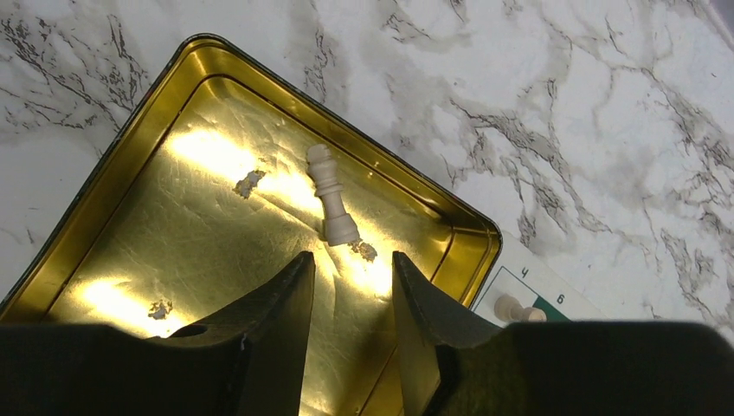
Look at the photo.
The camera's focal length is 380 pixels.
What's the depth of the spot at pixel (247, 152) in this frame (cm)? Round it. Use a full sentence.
From where the picture was taken, the spot at pixel (247, 152) is about 20 cm away.

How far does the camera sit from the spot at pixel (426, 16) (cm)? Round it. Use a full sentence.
In this image, the depth of the spot at pixel (426, 16) is roughly 23 cm.

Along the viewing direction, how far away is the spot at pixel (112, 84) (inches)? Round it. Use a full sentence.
The depth of the spot at pixel (112, 84) is 7 in.

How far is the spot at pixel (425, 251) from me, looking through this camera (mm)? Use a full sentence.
The camera sees the spot at pixel (425, 251) at a depth of 230 mm.

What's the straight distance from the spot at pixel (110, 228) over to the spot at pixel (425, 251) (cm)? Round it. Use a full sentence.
The spot at pixel (110, 228) and the spot at pixel (425, 251) sit about 17 cm from each other.

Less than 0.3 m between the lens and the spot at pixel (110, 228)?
Yes

